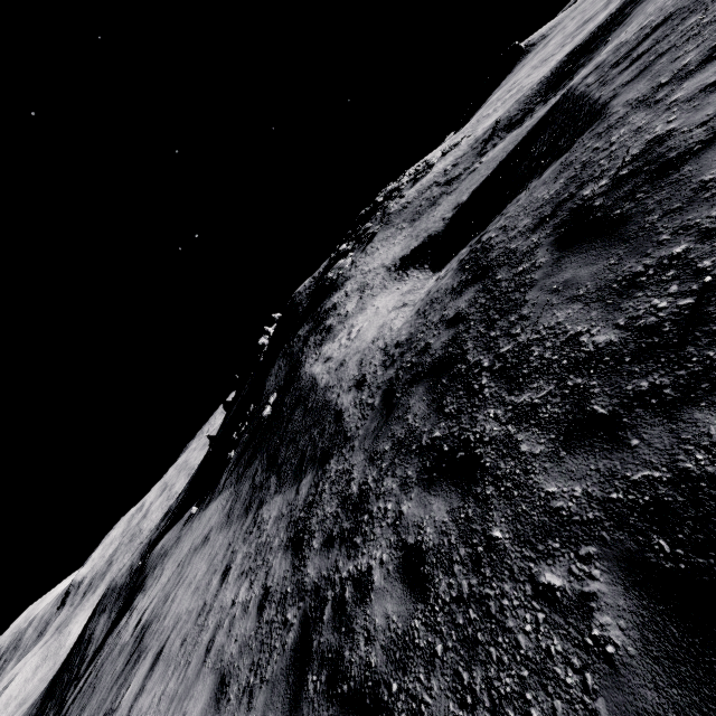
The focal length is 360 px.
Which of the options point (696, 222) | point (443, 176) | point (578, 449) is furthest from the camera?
point (443, 176)

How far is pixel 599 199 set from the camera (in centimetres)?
438

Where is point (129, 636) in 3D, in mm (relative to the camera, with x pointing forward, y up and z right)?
(14492, -11254, -9261)

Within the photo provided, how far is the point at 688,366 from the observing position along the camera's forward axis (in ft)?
7.23

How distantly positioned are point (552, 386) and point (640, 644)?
1.89 m

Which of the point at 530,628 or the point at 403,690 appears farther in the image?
the point at 403,690

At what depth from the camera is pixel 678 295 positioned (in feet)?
8.41

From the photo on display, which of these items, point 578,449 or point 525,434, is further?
point 525,434

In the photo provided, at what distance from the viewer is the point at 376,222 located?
106 feet

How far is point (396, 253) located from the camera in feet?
71.2

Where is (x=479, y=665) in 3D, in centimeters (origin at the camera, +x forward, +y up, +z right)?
(225, -193, 76)

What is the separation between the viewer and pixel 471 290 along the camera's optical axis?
255 inches

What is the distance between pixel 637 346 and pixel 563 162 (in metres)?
5.28

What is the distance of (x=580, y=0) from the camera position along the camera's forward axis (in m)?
62.4

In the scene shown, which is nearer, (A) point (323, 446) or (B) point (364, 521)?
(B) point (364, 521)

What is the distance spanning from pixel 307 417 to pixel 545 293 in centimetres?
920

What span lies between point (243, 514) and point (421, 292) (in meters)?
9.73

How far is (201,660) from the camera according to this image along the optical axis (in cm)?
664

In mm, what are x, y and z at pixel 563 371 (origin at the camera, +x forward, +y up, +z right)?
(3137, -123, 1799)

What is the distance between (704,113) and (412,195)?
28093 millimetres

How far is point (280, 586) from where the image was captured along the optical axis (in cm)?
586

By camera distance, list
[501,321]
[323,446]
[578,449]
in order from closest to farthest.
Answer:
1. [578,449]
2. [501,321]
3. [323,446]

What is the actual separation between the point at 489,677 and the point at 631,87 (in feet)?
26.5
